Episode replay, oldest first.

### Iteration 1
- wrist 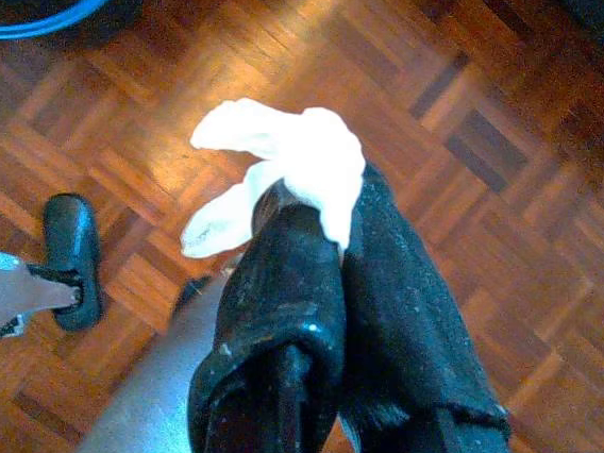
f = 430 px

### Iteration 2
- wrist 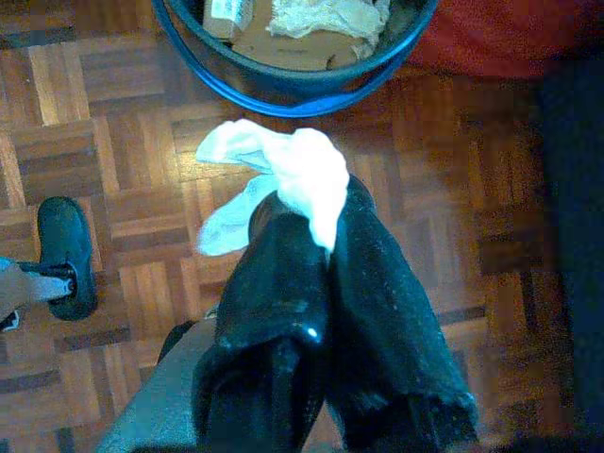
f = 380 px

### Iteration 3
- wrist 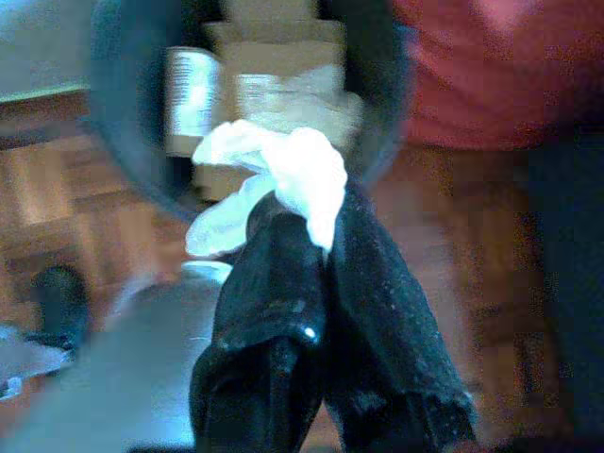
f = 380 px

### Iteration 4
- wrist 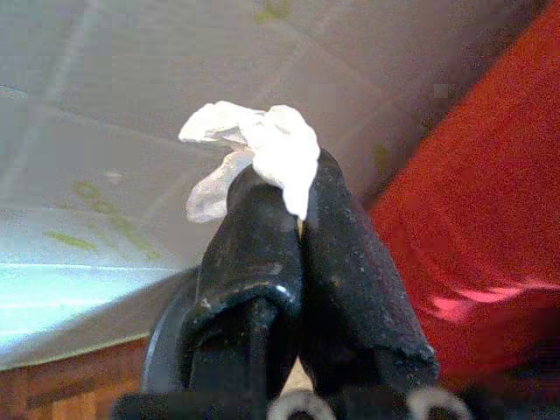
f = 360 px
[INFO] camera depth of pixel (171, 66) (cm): 18.8
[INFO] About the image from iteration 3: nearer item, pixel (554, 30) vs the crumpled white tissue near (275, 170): crumpled white tissue near (275, 170)
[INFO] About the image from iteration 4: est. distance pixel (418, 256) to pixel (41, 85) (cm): 27.9
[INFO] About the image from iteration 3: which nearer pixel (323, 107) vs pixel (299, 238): pixel (299, 238)
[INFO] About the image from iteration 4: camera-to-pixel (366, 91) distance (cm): 25.0
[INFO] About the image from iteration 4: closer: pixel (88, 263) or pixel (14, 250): pixel (14, 250)
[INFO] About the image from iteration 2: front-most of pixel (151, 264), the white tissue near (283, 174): white tissue near (283, 174)
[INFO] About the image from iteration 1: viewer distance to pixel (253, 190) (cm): 8.4
